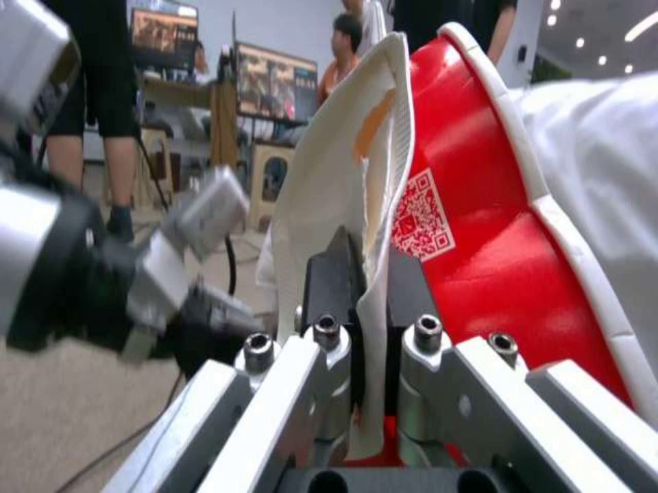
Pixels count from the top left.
> Which object has the greater depth, the surface at [281, 105] or the surface at [191, 346]?
surface at [281, 105]
> Does the surface at [89, 377] fall at a range of less than 200 cm from the camera? Reply YES or NO.
YES.
> how far away is the surface at [132, 383] from the camera in this shot
(in cm) Leave out the unit.
77.1
> What's the distance to the surface at [259, 70] from the camera position? (in cm) Leave out the unit.
162.3
> Camera distance of the surface at [178, 222]? (in cm) Leave out the unit.
19.8
> What is the Euclidean distance between the surface at [132, 383] and the surface at [259, 70]? (in cm) Leave out the unit.
123.2
